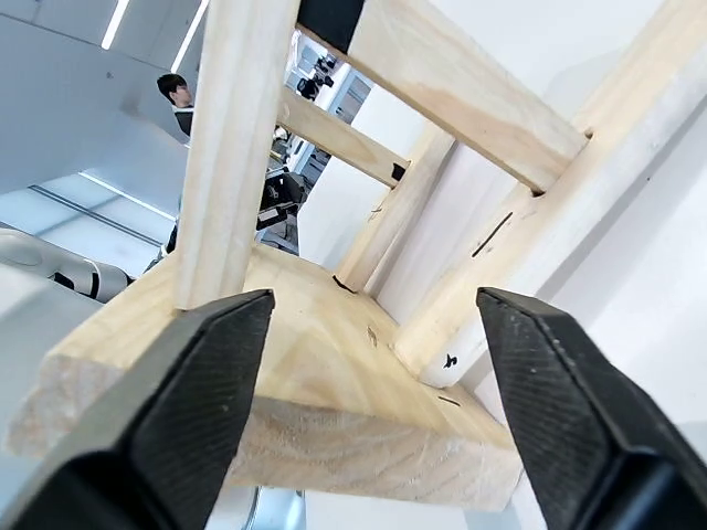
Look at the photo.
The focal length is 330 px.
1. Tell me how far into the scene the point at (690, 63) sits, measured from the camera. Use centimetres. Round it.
About 12 cm from the camera.
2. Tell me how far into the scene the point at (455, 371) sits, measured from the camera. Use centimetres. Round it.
15 cm from the camera.
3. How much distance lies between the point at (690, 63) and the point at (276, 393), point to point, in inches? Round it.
7 in
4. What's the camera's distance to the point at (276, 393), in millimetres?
Estimated at 103 mm.
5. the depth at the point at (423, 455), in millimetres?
Its depth is about 119 mm.
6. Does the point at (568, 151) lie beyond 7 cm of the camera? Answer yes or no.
yes
